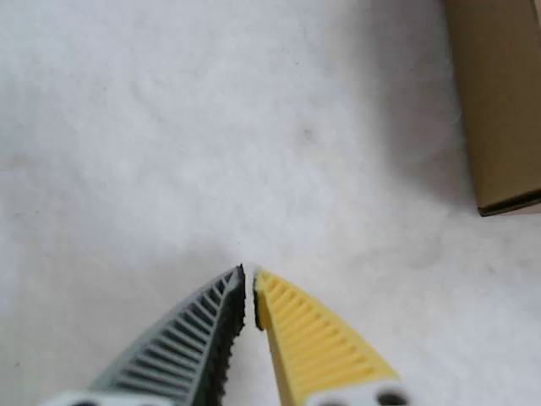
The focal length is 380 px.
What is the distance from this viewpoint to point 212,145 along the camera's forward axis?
157mm

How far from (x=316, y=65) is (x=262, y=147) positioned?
0.04 meters

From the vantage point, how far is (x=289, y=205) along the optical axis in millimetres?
152

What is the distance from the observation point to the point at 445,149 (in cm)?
15.3

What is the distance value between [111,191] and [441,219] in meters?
0.13

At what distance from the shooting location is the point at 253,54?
164mm

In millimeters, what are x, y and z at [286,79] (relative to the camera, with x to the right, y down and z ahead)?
(6, -52, 161)

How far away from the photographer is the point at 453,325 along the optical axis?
0.14 m

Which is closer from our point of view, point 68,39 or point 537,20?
point 537,20

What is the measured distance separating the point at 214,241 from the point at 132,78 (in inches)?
3.10

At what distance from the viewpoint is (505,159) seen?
0.12 m

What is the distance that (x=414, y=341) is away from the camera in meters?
0.14

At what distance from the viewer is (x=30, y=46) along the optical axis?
16.8 centimetres

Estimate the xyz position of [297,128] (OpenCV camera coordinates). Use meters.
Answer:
(0.010, -0.031, 0.157)

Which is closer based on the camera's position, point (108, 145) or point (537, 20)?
point (537, 20)

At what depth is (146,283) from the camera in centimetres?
14.8

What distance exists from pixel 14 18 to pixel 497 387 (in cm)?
25.1

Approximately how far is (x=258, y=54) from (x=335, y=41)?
0.03m

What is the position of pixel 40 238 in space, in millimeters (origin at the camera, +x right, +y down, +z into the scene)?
(-93, 14, 153)

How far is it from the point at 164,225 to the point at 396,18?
130mm
